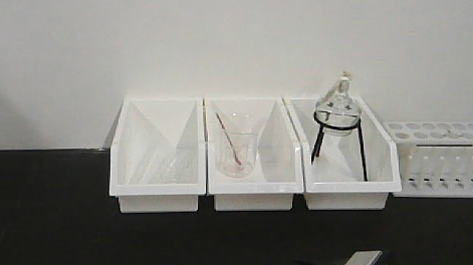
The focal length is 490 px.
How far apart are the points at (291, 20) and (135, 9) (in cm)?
28.9
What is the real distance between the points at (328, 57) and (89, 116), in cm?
48.2
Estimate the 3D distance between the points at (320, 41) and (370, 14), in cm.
10.2
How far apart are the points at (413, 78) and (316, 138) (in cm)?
22.3
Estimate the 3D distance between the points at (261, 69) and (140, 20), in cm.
24.9
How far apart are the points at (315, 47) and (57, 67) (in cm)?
49.2
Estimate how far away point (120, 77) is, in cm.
95.5
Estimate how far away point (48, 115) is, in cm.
98.4
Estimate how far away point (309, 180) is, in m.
0.80
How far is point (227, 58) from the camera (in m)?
0.95
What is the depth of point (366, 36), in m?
0.94
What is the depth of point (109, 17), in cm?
90.3
